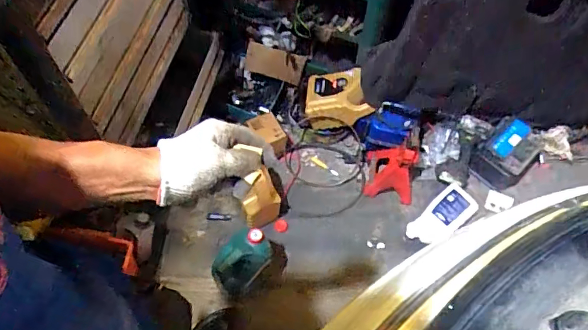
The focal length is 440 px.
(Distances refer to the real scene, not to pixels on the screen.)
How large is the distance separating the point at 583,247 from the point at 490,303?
13.9 centimetres

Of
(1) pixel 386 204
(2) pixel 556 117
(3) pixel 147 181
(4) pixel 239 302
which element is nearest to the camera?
(3) pixel 147 181

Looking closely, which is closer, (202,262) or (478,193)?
(202,262)

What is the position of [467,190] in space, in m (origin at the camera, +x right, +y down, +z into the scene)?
(0.646, 0.097, 1.634)

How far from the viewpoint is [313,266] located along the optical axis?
1468 millimetres

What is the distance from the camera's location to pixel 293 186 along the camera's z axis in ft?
5.23

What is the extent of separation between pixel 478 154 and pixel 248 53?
3.104 feet

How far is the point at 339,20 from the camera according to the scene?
4.904 feet

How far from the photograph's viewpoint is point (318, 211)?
155.0cm

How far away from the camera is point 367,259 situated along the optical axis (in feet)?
4.79

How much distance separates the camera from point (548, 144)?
1750 millimetres

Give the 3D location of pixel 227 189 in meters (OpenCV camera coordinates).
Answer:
(-0.075, 0.028, 0.489)

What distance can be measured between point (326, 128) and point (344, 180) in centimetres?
20.6

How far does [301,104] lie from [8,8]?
40.29 inches

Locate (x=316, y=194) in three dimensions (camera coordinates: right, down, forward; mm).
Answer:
(82, 107, 1593)

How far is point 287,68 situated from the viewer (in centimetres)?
165.8

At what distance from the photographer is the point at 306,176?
1.63 m

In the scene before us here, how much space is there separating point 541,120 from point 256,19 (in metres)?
1.22

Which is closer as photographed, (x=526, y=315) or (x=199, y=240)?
(x=526, y=315)

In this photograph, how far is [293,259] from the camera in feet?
4.85

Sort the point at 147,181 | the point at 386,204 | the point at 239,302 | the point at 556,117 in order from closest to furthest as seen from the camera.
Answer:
the point at 147,181 < the point at 239,302 < the point at 386,204 < the point at 556,117

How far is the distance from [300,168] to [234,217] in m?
0.32

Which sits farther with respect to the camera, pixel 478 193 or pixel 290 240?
pixel 478 193
